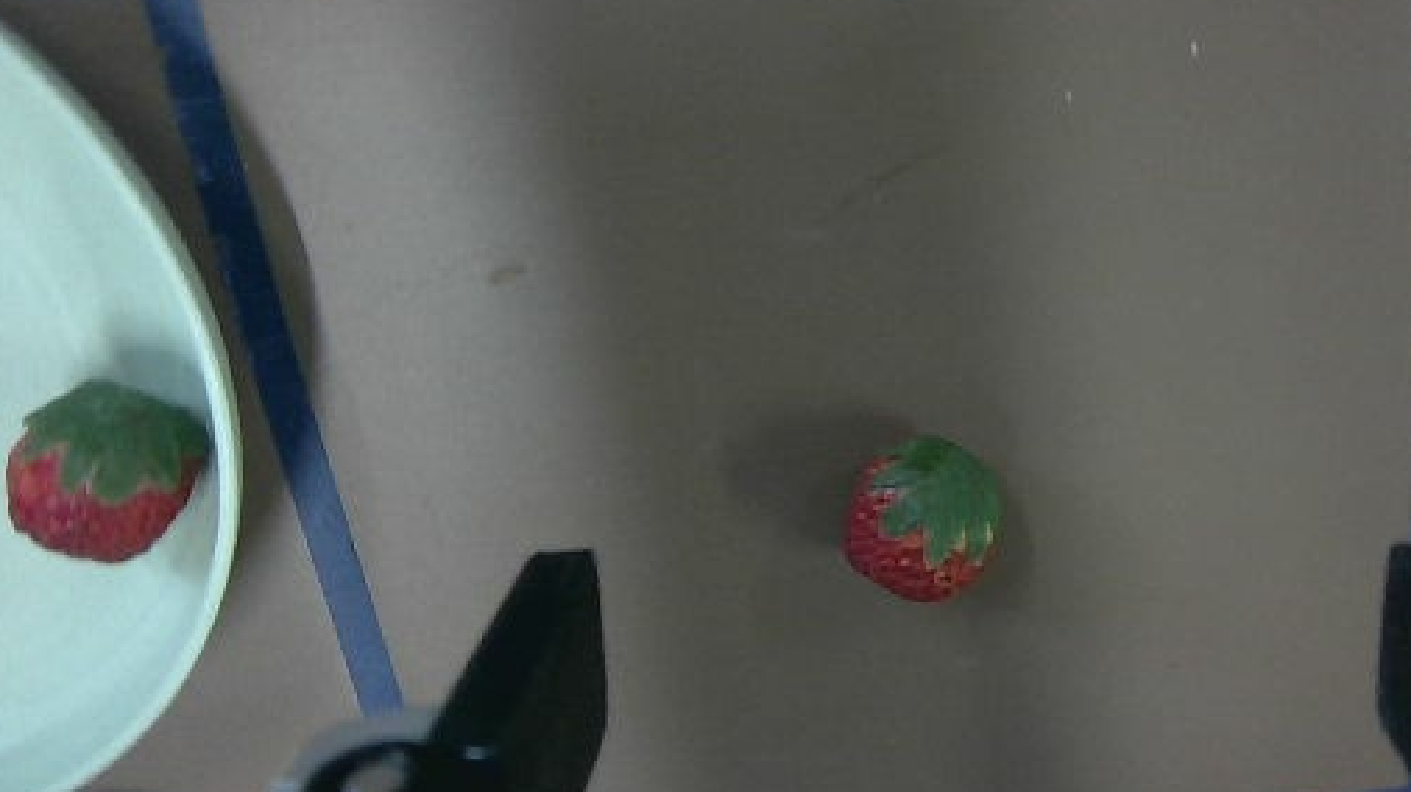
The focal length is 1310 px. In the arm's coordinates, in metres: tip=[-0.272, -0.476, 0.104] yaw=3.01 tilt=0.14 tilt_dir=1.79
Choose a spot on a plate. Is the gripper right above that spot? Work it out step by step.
Plate: at (87, 277)
Where the gripper would land: (935, 274)
Offset right in the image ≈ -0.162 m
Offset up in the image ≈ 0.009 m
Image right, in the arm's axes = (cos(yaw), sin(yaw)) = (cos(3.01), sin(3.01)) = (-0.991, 0.131)
Image up, in the arm's axes = (-sin(yaw), cos(yaw)) = (-0.131, -0.991)
Move = offset right × image right + offset up × image up = -0.162 × (-0.991, 0.131) + 0.009 × (-0.131, -0.991) = (0.159, -0.030) m
Goal = tip + move = (-0.272, -0.476) + (0.159, -0.030) = (-0.113, -0.506) m
Distance to move = √(0.159² + (-0.030)²) = 0.162 m
Lined up (within 0.02 m)? 0.162 ≥ 0.02, so no
